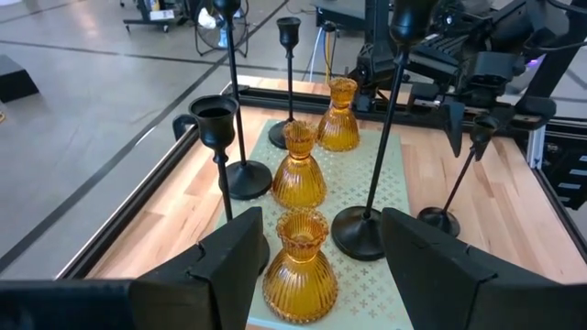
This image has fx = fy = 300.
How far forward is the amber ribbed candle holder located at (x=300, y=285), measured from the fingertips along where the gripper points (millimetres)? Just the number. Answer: 120
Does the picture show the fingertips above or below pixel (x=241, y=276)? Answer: above
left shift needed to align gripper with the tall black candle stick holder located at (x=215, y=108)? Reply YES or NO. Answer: YES
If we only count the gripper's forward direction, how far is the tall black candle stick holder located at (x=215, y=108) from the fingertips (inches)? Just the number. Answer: 4.2
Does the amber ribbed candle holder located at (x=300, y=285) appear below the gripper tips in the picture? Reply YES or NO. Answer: YES
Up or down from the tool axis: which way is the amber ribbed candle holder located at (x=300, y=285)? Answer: down
